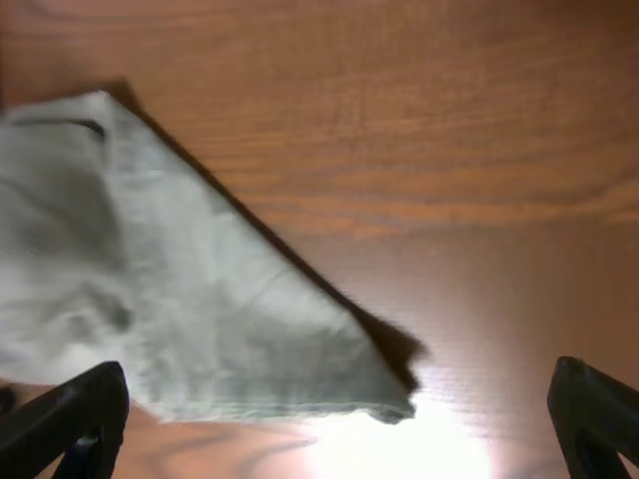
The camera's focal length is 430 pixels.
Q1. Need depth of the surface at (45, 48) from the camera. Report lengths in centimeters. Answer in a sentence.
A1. The distance from the camera to the surface at (45, 48) is 42.8 cm.

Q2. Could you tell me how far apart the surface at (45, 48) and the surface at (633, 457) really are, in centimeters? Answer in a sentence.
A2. The vector from the surface at (45, 48) to the surface at (633, 457) has a length of 53.0 cm.

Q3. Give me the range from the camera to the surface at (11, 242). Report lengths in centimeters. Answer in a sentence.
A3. The surface at (11, 242) has a depth from the camera of 42.8 cm.

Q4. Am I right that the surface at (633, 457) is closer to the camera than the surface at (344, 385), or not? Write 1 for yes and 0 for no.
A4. 1

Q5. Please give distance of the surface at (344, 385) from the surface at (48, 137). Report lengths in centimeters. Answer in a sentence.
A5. The surface at (48, 137) lies at a distance from the surface at (344, 385) of about 34.6 cm.

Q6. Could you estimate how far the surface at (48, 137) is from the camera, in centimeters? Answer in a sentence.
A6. In camera coordinates, the surface at (48, 137) has a depth of 40.4 cm.

